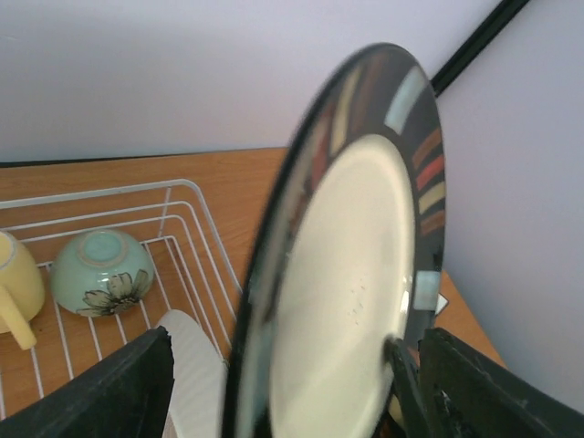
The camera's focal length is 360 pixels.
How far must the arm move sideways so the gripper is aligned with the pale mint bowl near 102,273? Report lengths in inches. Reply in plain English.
Seen from the wrist camera, the pale mint bowl near 102,273 is offset from the fingertips by 8.6 in to the left.
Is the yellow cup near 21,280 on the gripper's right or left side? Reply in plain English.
Measured against the claw, the yellow cup near 21,280 lies left.
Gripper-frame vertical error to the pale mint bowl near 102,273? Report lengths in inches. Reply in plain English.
For the arm to point straight at the pale mint bowl near 102,273, its up/down shift in the end effector's frame is 6.1 in down.
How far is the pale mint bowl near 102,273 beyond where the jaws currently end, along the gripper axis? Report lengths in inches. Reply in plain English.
In the gripper's forward direction, the gap from the tips to the pale mint bowl near 102,273 measures 10.7 in.
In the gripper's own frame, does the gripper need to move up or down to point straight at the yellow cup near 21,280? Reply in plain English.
To aim directly at the yellow cup near 21,280, the end effector must shift, in its own frame, down.
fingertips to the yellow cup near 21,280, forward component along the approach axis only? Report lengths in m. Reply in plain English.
The approach depth from the fingertips to the yellow cup near 21,280 is about 0.216 m.
